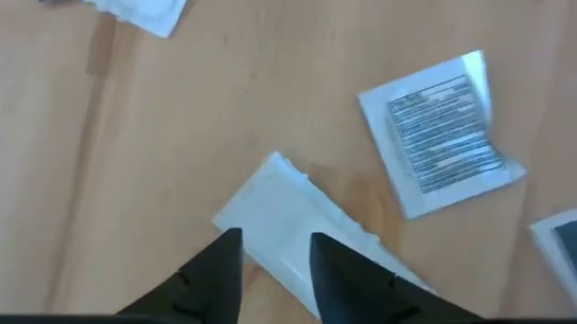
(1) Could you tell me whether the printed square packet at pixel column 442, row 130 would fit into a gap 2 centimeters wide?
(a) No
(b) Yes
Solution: a
